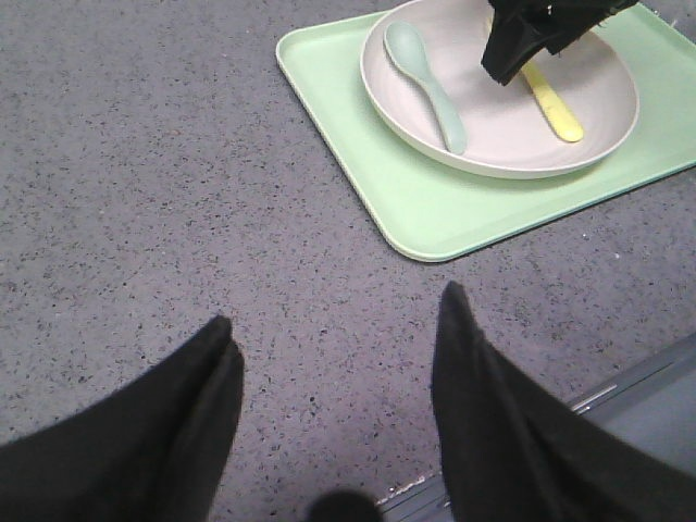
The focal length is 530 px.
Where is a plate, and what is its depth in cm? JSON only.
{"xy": [513, 144], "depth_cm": 42.2}
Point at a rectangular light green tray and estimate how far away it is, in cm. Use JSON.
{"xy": [436, 212], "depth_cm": 37.9}
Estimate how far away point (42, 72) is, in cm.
44.7
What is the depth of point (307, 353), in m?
0.313
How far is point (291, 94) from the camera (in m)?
0.448
